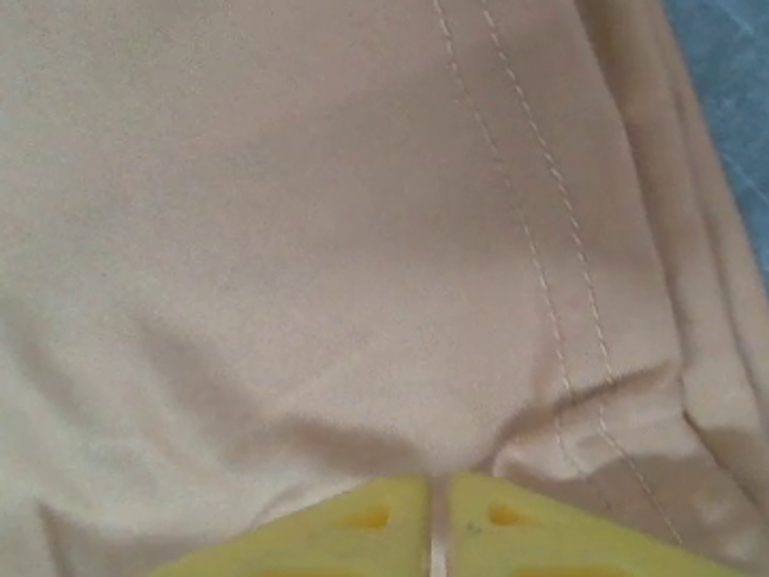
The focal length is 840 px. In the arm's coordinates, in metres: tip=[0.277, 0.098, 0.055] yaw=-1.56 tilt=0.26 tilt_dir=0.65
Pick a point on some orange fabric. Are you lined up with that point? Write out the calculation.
Orange fabric: at (253, 165)
Spot straight below the gripper: (474, 369)
Gap right in the image ≈ -0.034 m
Gap up in the image ≈ 0.030 m
Image right, in the arm's axes = (cos(yaw), sin(yaw)) = (cos(-1.56), sin(-1.56)) = (0.011, -1.000)
Image up, in the arm's axes = (-sin(yaw), cos(yaw)) = (1.000, 0.011)
Move = gap right × image right + gap up × image up = -0.034 × (0.011, -1.000) + 0.030 × (1.000, 0.011) = (0.030, 0.034) m
New position = tip + move = (0.277, 0.098) + (0.030, 0.034) = (0.307, 0.132) m
Length of the move = √(0.030² + 0.034²) = 0.045 m
Lined up (within 0.02 m)? 0.045 ≥ 0.02, so no
